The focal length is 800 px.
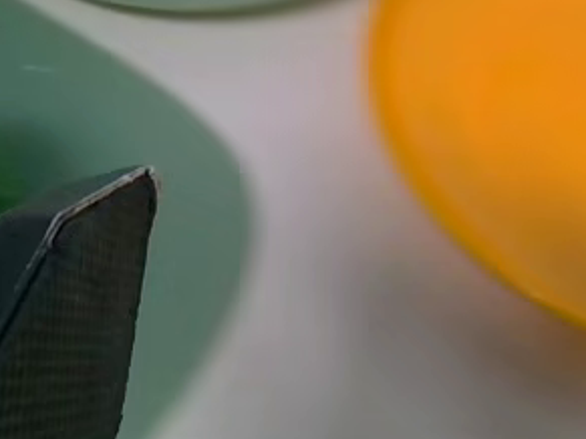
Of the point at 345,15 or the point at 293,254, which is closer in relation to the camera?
the point at 293,254

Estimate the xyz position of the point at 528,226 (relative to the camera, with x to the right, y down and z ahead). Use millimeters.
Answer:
(66, 2, 217)

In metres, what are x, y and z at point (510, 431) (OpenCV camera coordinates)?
(0.052, 0.051, 0.191)

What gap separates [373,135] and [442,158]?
0.080 ft

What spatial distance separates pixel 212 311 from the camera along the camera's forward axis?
20.9cm

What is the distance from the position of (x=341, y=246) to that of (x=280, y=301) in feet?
0.077

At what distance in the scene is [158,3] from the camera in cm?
26.4

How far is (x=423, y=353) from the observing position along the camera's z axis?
0.203 m

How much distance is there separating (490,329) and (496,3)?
12.8 centimetres

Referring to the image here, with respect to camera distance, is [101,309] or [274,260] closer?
[101,309]

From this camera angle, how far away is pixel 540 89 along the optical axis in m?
0.252

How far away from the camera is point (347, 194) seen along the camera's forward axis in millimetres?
231

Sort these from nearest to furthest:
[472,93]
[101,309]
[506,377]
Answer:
1. [101,309]
2. [506,377]
3. [472,93]

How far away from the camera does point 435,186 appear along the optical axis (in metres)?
0.220

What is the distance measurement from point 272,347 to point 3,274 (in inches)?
5.41

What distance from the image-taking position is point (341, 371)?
0.201 meters

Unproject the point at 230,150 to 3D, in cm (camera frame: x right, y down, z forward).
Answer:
(-1.8, -2.1, 24.1)

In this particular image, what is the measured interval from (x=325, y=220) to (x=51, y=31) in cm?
11.9

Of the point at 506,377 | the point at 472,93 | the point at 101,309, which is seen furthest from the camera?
the point at 472,93

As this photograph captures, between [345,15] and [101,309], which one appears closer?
[101,309]

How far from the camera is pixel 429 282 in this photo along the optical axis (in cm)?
21.4

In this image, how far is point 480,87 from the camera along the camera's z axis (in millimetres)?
251
